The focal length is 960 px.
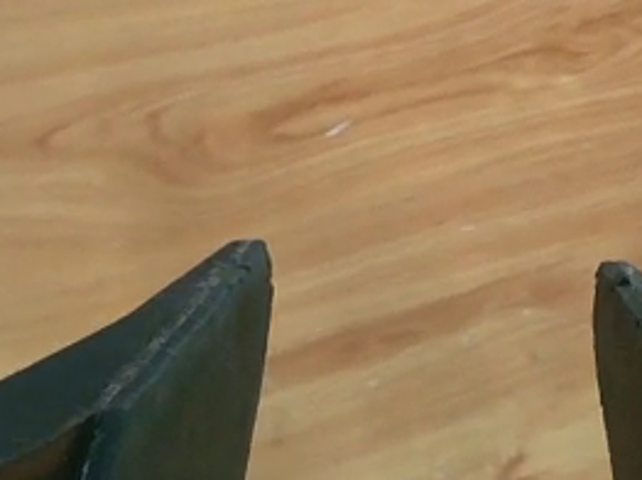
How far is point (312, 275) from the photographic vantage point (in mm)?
367

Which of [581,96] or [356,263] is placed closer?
[356,263]

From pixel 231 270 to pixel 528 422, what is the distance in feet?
0.822

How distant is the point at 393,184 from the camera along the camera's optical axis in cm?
38.4

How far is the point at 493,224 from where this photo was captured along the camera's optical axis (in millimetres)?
386

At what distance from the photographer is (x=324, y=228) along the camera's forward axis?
37.3 centimetres

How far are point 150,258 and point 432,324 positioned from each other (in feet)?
0.353

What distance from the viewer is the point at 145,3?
393 mm

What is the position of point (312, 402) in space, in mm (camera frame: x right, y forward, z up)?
(-2, 351, -58)

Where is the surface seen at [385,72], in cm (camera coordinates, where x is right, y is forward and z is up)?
(2.8, 40.1, 7.1)

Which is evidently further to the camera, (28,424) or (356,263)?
(356,263)

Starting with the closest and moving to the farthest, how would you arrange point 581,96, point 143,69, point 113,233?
point 113,233
point 143,69
point 581,96

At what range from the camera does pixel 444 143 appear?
394 mm

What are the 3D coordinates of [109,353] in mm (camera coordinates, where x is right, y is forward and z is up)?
(-22, 103, -12)

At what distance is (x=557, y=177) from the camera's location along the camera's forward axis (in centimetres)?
39.7

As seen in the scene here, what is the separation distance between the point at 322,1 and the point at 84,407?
0.339 metres

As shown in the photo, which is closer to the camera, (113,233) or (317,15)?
(113,233)

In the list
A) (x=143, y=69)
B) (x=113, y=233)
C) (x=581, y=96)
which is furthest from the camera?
(x=581, y=96)

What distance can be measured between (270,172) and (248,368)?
0.240 m

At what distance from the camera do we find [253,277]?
0.144 meters

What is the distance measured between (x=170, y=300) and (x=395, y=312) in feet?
0.819

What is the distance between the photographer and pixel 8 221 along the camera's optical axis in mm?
355

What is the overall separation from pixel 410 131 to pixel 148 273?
0.119 meters
